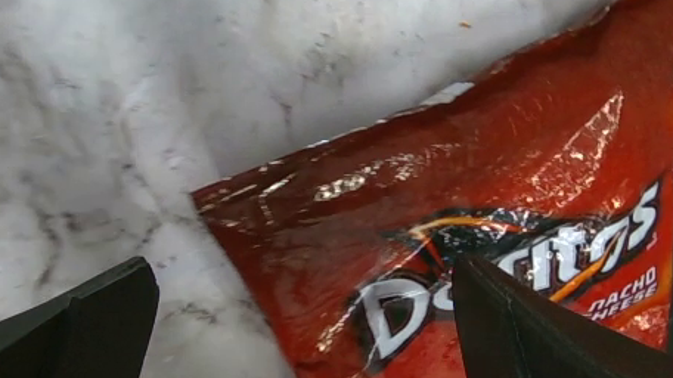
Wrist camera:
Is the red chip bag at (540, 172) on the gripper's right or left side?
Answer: Right.
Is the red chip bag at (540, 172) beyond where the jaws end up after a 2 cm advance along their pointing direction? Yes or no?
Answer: Yes.
